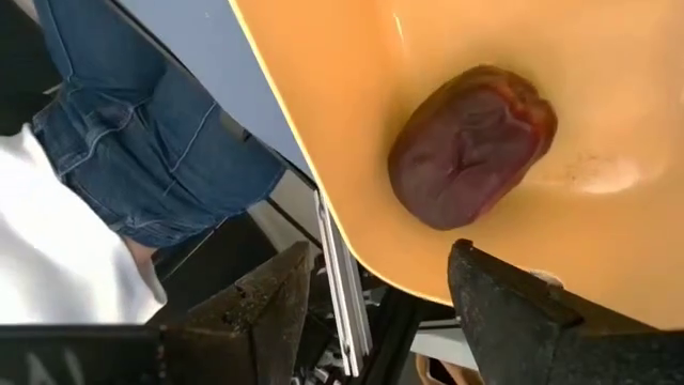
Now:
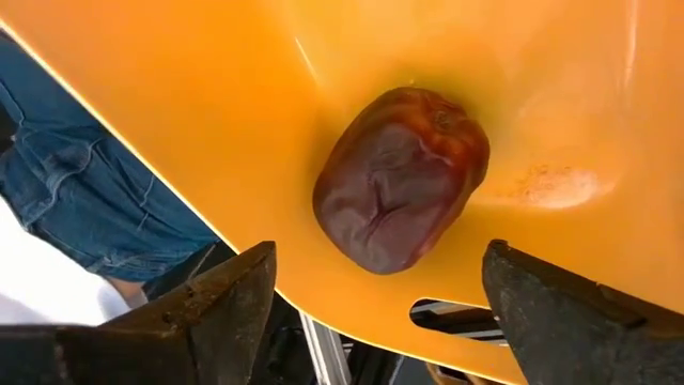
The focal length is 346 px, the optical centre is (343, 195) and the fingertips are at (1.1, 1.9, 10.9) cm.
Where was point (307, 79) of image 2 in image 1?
[395, 53]
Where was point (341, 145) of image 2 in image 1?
[429, 108]
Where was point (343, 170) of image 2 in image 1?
[429, 128]
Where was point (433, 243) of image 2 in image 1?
[495, 204]
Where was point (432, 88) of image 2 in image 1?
[509, 69]
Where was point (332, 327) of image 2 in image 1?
[375, 273]
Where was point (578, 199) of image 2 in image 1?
[620, 186]
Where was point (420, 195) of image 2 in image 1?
[498, 154]
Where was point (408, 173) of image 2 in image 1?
[491, 134]
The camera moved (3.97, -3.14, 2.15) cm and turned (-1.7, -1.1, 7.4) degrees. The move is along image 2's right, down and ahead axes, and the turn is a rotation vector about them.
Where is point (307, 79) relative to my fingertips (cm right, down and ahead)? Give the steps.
In image 1: (395, 53)
Lens distortion: small
With the camera's turn undone = (395, 53) rotated by (1.7, 1.1, -7.4) degrees = (383, 34)
Parallax in x = 383 − 307 = 76 px
Pixels from centre = 383 − 343 = 40 px
Depth = (focal length × move right − pixels from centre × move ahead) / parallax = (346 × 3.97 − 40 × 2.15) / 76 = (1373.62 − 86) / 76 = 1287.62 / 76 = 16.9 cm
Right of the camera = (x − centre x) × depth / focal length = (307 − 343) × 16.9 / 346 = -1.8 cm
Down from the camera = (y − centre y) × depth / focal length = (79 − 195) × 16.9 / 346 = -5.7 cm
From the fingertips = (right, down, depth) − fingertips = (-1.8, -5.7, 16.9) − (1.1, 1.9, 10.9) = (-2.9, -7.6, 6.0) cm
Would the fingertips close on that exact spot? no
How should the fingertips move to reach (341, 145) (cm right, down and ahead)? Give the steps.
In image 1: (429, 108)
Lens distortion: small
With the camera's turn undone = (429, 108) rotated by (1.7, 1.1, -7.4) degrees = (424, 86)
Parallax in x = 424 − 341 = 83 px
Pixels from centre = 424 − 343 = 81 px
Depth = (focal length × move right − pixels from centre × move ahead) / parallax = (346 × 3.97 − 81 × 2.15) / 83 = (1373.62 − 174.15) / 83 = 1199.47 / 83 = 14.5 cm
Right of the camera = (x − centre x) × depth / focal length = (341 − 343) × 14.5 / 346 = -0.1 cm
Down from the camera = (y − centre y) × depth / focal length = (145 − 195) × 14.5 / 346 = -2.1 cm
From the fingertips = (right, down, depth) − fingertips = (-0.1, -2.1, 14.5) − (1.1, 1.9, 10.9) = (-1.2, -4.0, 3.6) cm
Would the fingertips close on that exact spot? no
